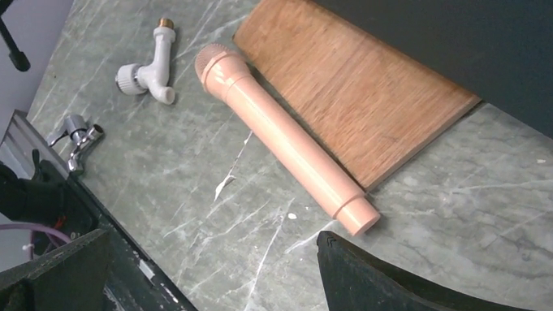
(1) Does the ray from the fingers go within 4 centimeters of the peach microphone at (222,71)? Answer in JSON.
Solution: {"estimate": false}
(2) How far are the gripper fingertips from the wooden board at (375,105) in cm? Answer in JSON.
Solution: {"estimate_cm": 19.2}
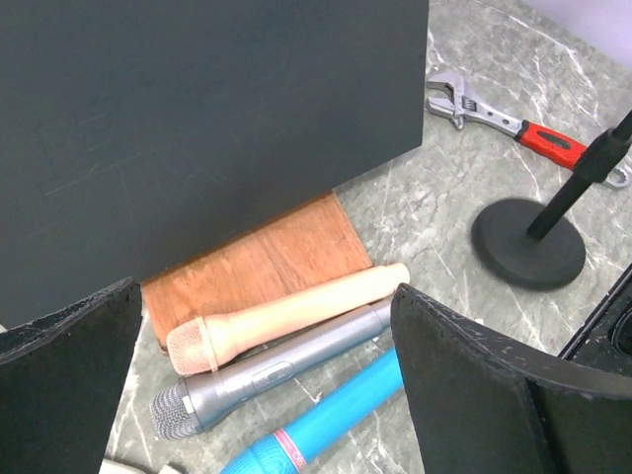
(3) How far are the gripper fingertips from the blue microphone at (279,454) in cm? Answer in JSON.
Solution: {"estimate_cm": 24.2}
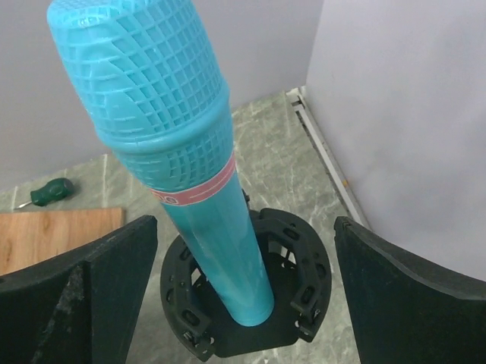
(4) How far are the gripper fingertips from the turquoise plastic microphone in cm? Answer in JSON.
Solution: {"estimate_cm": 9.4}
